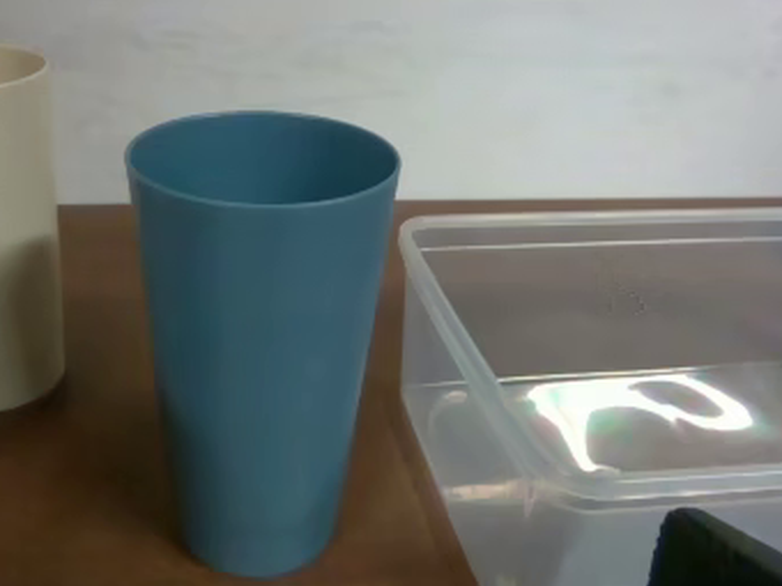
Given the gripper's current pointing direction, how far ahead of the fingertips is the blue cup @ 263,187 (inches)? Roughly is fine. Number only. -> 8
How far past the fingertips, in the pointing direction, is the container @ 711,359 (inches)? Roughly is fine. Number only. -> 12
State whether the blue cup @ 263,187 appears left or right of the gripper. -> left
How far across, left or right, is the container @ 711,359 from the jaws (inches)? Roughly is fine. Number only. Count right as positive. -> 9
